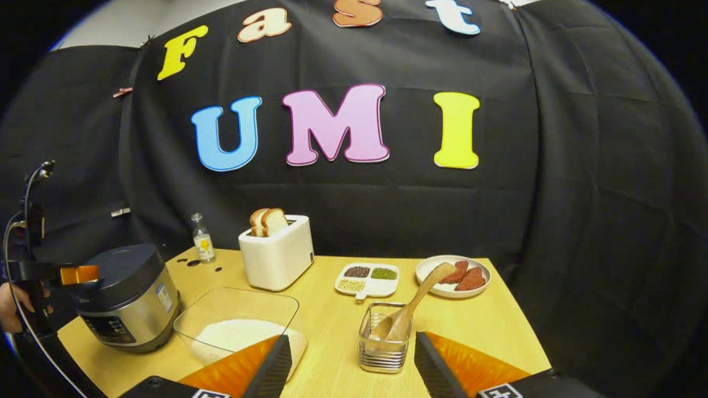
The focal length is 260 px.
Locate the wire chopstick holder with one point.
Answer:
[385, 348]

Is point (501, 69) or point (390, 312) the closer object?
point (390, 312)

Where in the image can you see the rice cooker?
(129, 299)

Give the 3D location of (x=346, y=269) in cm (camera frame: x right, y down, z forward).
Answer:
(-2.1, 22.5, 68.0)

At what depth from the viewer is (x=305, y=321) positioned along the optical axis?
0.465 metres

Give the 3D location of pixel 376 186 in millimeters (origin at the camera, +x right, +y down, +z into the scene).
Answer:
(76, -51, 852)

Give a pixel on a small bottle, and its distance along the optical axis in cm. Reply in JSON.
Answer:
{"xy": [202, 239], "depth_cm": 74.1}

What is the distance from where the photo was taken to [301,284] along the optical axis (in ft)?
2.050

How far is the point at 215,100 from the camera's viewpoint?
798mm

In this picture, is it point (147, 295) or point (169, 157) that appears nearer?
point (147, 295)

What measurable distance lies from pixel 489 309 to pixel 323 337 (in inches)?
14.85

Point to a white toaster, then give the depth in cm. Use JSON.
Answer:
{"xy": [277, 255], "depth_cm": 58.2}

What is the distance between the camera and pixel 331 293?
0.579 metres

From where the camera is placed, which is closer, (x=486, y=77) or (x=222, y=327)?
(x=222, y=327)

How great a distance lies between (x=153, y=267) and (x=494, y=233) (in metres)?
1.116

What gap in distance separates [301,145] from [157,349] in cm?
79.6

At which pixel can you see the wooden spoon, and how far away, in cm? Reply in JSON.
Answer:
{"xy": [406, 314], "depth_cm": 34.7}

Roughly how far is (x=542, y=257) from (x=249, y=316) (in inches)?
41.81

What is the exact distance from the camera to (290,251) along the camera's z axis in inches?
24.73

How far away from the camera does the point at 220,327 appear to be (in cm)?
40.1

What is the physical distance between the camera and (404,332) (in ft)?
1.068

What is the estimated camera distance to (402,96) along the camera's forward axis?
2.622ft
